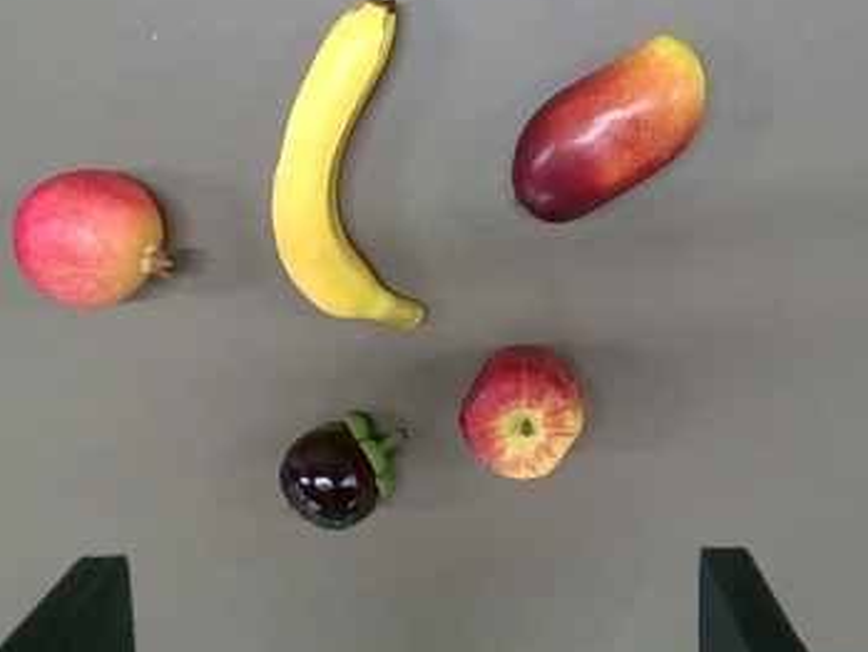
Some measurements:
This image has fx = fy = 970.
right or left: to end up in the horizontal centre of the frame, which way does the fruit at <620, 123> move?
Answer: left
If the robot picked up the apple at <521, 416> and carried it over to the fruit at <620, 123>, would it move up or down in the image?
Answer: up
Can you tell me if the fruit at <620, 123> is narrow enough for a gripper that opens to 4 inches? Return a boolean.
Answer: True
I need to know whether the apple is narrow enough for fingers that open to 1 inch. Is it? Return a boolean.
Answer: False
